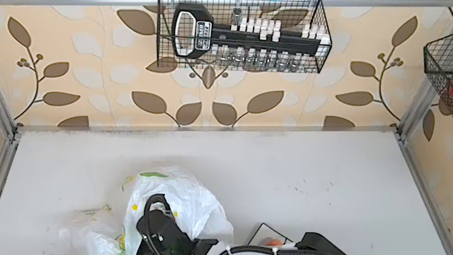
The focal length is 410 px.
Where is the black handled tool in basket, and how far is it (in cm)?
(195, 33), 85.9 cm
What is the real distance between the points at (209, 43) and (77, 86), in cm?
44.3
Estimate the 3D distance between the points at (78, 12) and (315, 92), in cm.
66.8
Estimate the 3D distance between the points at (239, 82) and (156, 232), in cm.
58.8
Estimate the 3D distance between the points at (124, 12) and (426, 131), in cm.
89.7
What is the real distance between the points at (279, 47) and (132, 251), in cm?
50.9
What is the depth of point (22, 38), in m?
1.038
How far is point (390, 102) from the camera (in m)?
1.192
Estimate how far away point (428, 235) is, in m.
1.011
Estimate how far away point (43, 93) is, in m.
1.182
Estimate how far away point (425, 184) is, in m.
1.158
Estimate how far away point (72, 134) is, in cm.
123.0
